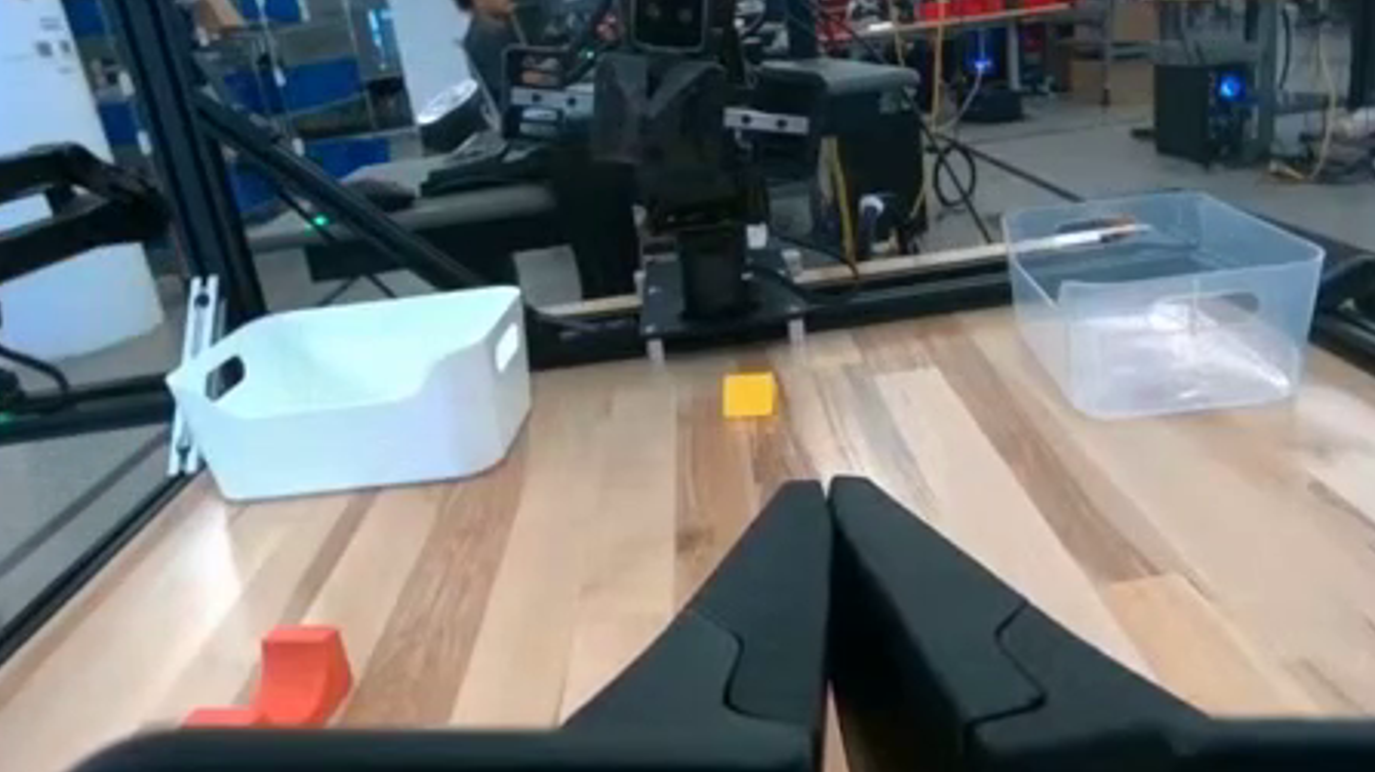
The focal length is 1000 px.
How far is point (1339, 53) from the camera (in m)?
4.551
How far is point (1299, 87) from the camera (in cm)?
464.3
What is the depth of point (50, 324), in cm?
371.3
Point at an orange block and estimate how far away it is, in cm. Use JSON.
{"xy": [302, 659], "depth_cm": 39.3}
